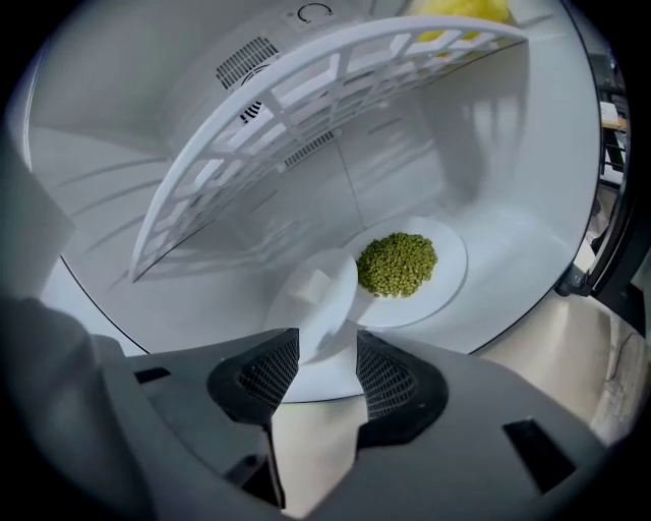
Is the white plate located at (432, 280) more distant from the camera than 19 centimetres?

no

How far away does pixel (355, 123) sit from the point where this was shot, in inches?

Roughly 6.6 inches from the viewpoint.

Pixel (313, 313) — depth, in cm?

About 16.2 centimetres.

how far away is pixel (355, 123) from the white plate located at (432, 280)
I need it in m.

Roughly 0.214 metres in a straight line.

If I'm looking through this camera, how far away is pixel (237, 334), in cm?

Estimated at 16.4 centimetres.

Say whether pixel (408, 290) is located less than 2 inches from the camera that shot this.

no

